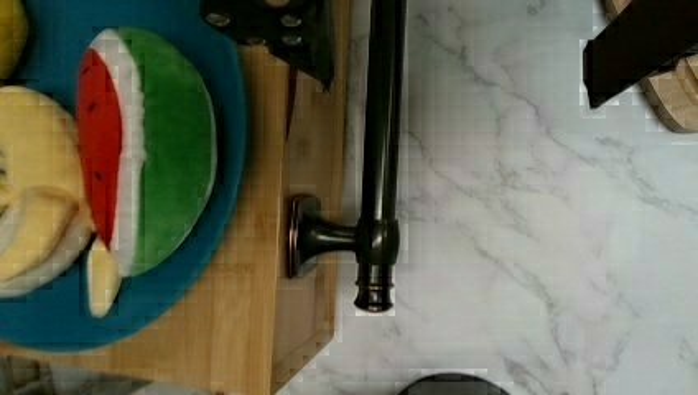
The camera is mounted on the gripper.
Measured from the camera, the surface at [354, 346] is 40.6cm away.
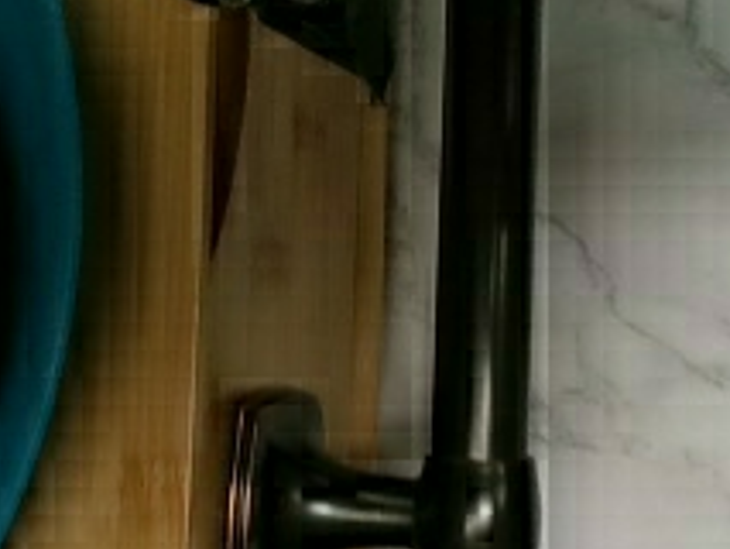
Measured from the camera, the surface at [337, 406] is 28.6cm away.
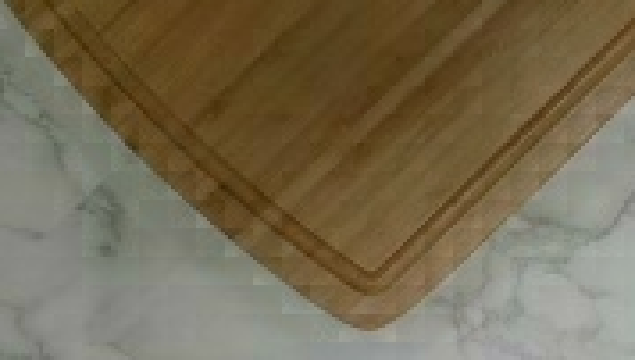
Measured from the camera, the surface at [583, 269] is 49.1cm away.
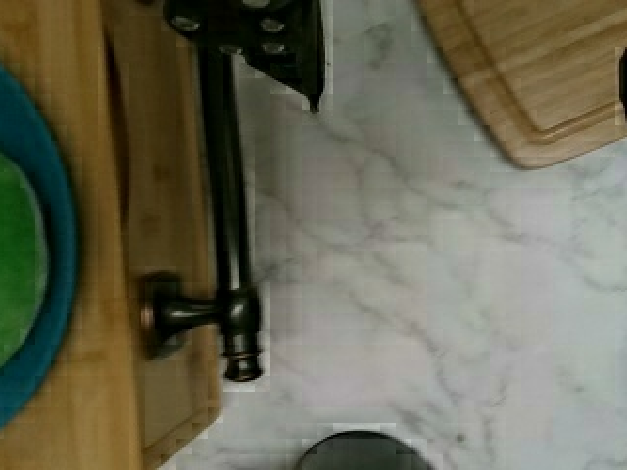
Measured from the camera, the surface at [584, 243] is 40.7cm away.
